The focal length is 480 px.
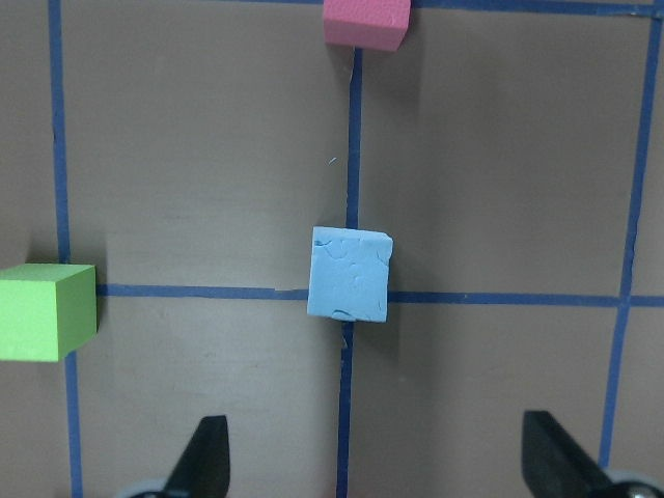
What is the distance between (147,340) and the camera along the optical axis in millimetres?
416

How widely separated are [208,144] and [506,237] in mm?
261

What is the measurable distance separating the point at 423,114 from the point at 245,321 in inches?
9.03

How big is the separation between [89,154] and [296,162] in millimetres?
168

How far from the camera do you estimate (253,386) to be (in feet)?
1.392

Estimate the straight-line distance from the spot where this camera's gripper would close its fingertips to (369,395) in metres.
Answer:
0.277

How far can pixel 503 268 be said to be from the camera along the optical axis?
0.413 m

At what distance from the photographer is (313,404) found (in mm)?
428

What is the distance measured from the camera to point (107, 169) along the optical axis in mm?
395

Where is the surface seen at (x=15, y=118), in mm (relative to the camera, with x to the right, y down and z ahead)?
(-259, -107, 388)

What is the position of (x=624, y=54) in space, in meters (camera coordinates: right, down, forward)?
(0.235, -0.160, 0.389)

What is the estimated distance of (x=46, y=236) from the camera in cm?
40.2

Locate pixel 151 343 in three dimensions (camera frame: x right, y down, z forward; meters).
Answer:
(-0.158, 0.081, 0.417)

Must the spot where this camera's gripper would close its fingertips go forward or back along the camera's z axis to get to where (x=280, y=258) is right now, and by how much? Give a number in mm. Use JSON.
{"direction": "forward", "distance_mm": 248}

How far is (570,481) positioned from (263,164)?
0.331 metres

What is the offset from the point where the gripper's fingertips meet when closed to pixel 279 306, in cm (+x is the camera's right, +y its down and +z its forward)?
(-6.0, -0.9, 25.5)

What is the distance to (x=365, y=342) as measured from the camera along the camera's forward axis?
1.380ft

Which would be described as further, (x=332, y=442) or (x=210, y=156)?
(x=332, y=442)

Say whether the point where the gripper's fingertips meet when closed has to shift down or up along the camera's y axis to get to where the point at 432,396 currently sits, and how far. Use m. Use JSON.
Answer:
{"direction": "down", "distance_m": 0.073}

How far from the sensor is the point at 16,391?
16.52 inches

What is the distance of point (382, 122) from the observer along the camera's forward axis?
0.394m

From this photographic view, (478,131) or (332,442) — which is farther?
(332,442)

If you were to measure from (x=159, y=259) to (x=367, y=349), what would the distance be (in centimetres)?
19.4

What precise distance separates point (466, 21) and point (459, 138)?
0.091m

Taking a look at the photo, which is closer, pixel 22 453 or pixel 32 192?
pixel 32 192
